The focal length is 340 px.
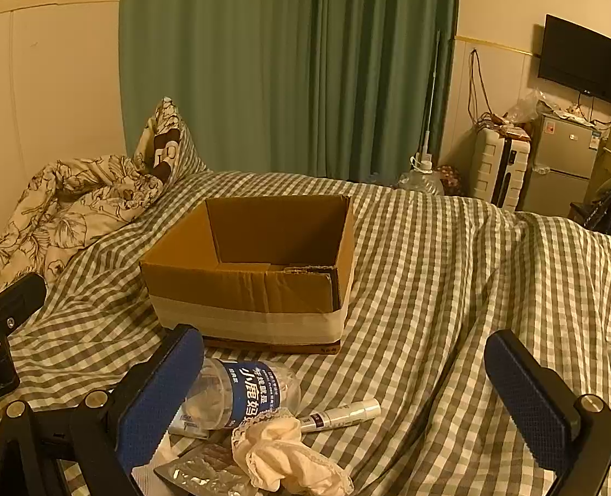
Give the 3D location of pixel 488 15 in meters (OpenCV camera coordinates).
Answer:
(1.100, -1.457, 1.502)

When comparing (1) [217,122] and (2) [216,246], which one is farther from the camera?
(1) [217,122]

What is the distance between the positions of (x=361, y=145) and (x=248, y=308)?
2136 millimetres

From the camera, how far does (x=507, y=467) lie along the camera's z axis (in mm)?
180

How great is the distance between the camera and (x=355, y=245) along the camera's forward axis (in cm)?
54.3

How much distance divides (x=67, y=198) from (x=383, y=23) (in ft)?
6.849

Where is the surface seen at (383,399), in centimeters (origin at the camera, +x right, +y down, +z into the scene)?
(7.3, 15.2, 30.5)

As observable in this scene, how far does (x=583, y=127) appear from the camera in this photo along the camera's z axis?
4.260 ft

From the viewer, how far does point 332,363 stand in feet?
1.120

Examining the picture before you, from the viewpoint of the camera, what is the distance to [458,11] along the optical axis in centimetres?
157.7

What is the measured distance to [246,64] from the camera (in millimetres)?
1338

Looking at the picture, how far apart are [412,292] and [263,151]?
4.625ft

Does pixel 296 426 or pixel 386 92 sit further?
pixel 386 92

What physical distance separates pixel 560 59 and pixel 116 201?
2.322 metres

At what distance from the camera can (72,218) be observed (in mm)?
509

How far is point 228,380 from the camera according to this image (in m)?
0.239

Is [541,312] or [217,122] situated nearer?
[541,312]
